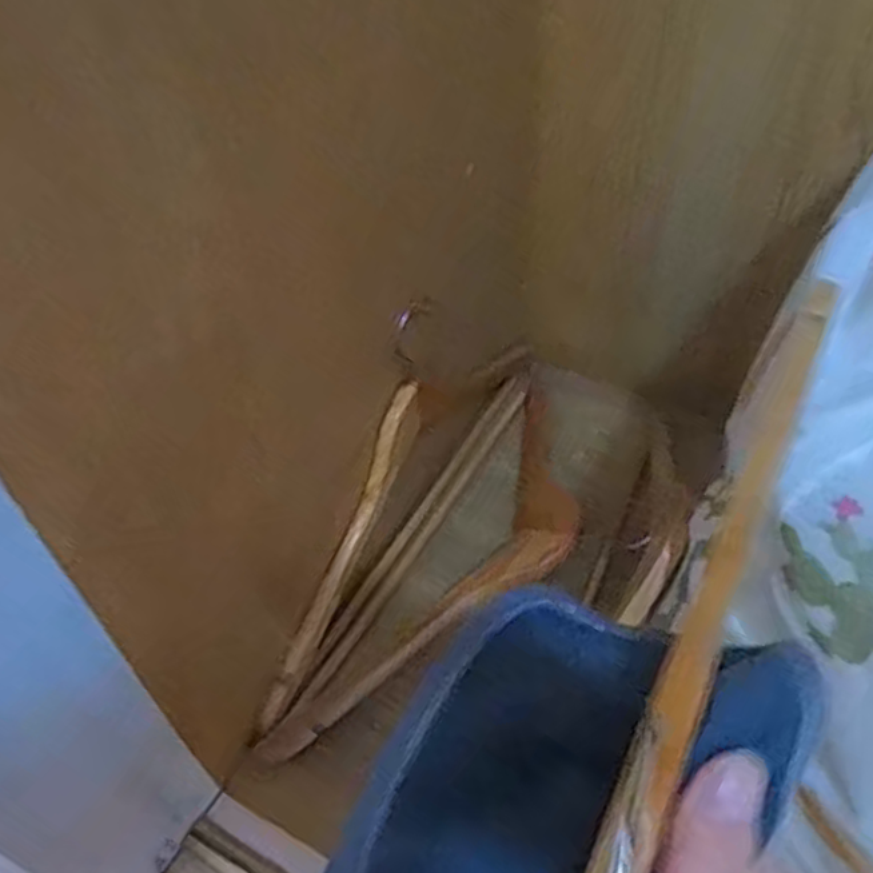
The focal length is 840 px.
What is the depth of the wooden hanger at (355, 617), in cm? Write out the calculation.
Endpoints: (408, 355), (259, 744)
Actual size ≈ 31.0 cm
Size in pixels = √((408 - 259)² + (744 - 355)²) = 417 px
Depth = focal length · actual size / size in pixels = 840 · 31.0 / 417 = 62.4 cm
